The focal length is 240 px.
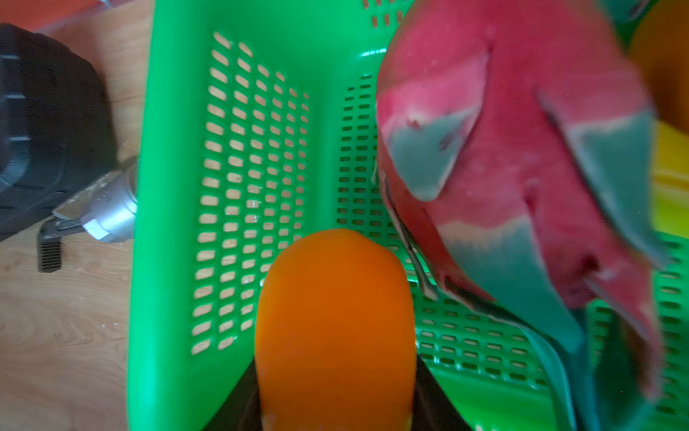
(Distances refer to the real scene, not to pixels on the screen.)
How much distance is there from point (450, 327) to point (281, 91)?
0.165 metres

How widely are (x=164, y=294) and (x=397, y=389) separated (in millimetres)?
90

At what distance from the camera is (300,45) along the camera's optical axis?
0.142 metres

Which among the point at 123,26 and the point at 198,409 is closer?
the point at 198,409

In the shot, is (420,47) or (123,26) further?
(123,26)

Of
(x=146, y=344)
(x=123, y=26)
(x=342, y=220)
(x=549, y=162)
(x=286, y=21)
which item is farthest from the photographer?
(x=123, y=26)

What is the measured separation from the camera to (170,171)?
94 millimetres

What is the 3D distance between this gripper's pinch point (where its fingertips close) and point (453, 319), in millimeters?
83

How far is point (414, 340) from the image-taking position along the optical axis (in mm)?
74

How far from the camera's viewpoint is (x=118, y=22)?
0.273 metres

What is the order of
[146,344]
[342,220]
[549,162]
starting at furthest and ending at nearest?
[342,220] > [146,344] > [549,162]

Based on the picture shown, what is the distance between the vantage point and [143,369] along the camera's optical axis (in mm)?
92

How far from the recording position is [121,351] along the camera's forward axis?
0.248 meters

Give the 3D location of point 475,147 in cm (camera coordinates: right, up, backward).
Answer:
(3.5, 1.5, -6.2)

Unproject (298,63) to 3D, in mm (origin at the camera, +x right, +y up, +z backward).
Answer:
(-24, 84, -148)

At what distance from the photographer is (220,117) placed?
0.110 metres

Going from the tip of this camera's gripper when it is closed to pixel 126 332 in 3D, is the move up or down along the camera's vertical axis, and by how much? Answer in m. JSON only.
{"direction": "down", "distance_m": 0.066}

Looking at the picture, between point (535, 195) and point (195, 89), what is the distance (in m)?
0.123

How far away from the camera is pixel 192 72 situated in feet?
0.322

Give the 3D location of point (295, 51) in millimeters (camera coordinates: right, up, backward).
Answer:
(-25, 88, -143)

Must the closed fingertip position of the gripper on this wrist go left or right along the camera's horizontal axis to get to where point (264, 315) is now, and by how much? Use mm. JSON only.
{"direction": "left", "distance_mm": 23}

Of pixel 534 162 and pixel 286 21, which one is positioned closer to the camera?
pixel 534 162

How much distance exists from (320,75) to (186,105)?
0.096 metres

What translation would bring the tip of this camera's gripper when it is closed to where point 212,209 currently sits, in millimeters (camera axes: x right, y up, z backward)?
(-57, 51, -14)

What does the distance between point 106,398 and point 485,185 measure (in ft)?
1.277

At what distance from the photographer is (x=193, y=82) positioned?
0.099 meters
